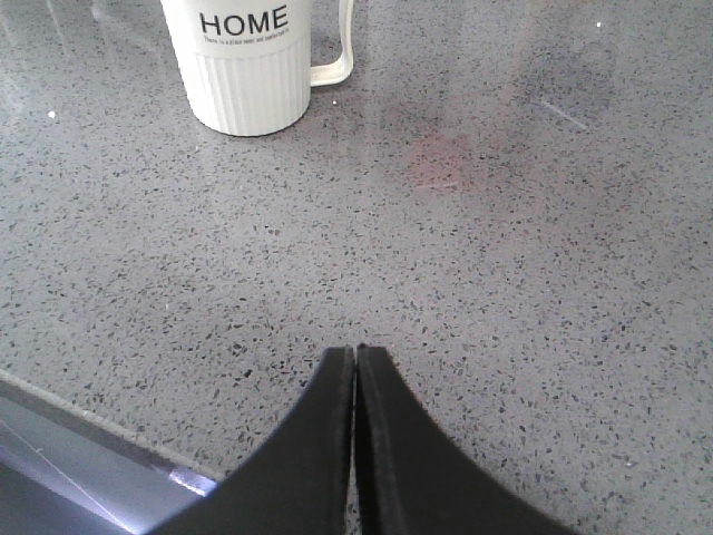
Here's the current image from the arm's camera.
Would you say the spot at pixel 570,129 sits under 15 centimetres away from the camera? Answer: no
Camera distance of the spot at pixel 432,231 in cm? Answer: 29.0 centimetres
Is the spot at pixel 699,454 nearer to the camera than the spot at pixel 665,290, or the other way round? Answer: the spot at pixel 699,454
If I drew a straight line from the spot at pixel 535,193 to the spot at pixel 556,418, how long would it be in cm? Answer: 13.4 centimetres
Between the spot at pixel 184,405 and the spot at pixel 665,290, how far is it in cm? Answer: 23.0 centimetres
